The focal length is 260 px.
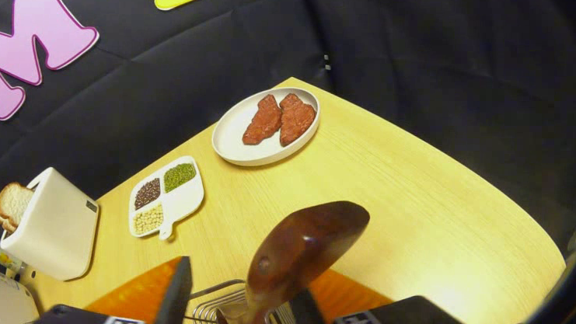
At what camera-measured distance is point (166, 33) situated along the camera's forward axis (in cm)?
48.3

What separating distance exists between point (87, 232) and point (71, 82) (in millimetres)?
399

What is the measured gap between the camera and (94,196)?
54.8cm

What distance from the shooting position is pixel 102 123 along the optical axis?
488 millimetres

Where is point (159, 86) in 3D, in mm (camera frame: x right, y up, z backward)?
(-315, 217, -538)

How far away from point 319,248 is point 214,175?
35.2 cm

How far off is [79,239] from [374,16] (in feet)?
3.027

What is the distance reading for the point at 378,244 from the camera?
238 millimetres

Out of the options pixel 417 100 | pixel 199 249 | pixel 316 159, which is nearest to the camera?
pixel 199 249

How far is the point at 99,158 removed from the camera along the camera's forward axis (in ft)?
1.692

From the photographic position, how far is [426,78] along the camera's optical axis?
60.5 centimetres

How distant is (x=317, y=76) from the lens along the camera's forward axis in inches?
32.84

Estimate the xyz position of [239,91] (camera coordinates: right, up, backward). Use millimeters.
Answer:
(-135, 231, -681)

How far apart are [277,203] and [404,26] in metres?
0.613

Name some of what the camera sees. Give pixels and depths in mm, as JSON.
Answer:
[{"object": "dark brown wooden spoon", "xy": [289, 273], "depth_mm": 78}]

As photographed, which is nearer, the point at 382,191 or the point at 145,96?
the point at 382,191

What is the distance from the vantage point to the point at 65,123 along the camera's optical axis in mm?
421

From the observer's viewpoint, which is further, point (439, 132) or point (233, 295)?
point (439, 132)
